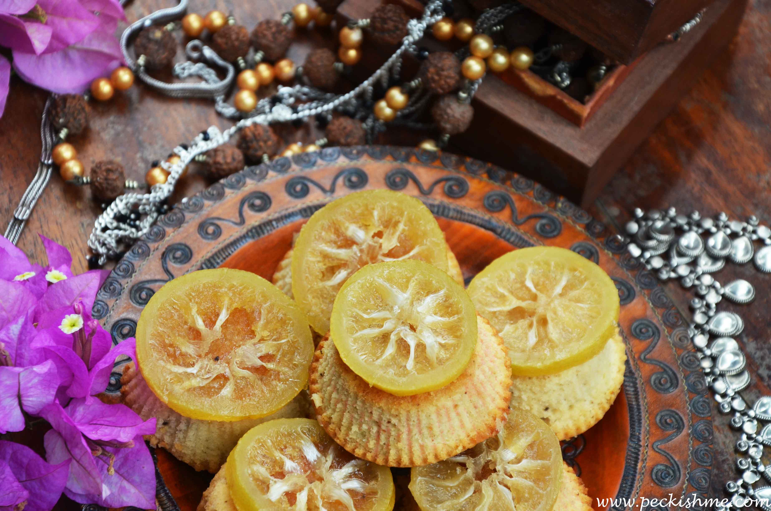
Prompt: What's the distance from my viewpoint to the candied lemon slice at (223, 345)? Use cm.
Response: The depth is 40.3 centimetres.

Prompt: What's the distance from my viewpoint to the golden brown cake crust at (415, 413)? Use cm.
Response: The depth is 38.6 centimetres.

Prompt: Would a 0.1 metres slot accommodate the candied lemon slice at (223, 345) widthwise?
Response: Yes.

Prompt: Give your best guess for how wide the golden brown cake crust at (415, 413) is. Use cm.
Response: Around 6.5 centimetres, I'd say.

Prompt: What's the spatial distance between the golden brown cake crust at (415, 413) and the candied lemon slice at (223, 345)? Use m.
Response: About 0.072 metres.

